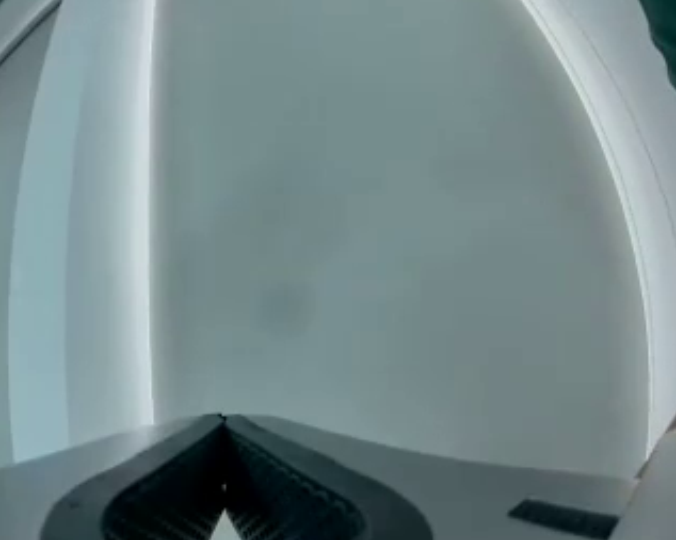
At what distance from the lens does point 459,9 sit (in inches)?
18.71

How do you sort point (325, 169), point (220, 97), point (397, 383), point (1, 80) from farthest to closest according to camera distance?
point (1, 80) > point (220, 97) > point (325, 169) > point (397, 383)

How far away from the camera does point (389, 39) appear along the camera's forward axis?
0.490 meters

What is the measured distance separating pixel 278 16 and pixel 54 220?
584 millimetres

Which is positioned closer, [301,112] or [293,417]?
[293,417]

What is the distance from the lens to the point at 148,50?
60.1 cm

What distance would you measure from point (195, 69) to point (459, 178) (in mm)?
550

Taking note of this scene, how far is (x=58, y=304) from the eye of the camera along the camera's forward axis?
1.191 ft

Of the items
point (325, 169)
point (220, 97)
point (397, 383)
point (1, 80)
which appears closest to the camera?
point (397, 383)

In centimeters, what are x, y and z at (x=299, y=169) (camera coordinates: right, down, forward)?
(-5.4, -15.4, 48.9)

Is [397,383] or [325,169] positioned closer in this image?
[397,383]

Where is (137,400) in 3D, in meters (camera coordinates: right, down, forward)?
(-0.329, 0.235, 0.460)

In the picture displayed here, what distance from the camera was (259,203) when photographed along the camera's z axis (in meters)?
0.495

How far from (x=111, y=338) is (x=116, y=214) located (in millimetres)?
224

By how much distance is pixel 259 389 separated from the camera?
1.499ft

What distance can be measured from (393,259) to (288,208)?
0.554ft

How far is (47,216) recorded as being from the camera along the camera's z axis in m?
0.392

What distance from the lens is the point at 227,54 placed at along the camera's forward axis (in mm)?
554

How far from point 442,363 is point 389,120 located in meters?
0.340

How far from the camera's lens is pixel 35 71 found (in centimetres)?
76.3

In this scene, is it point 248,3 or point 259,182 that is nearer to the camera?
point 259,182

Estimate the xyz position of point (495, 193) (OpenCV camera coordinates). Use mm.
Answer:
(211, -97, 435)

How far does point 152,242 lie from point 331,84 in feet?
1.395
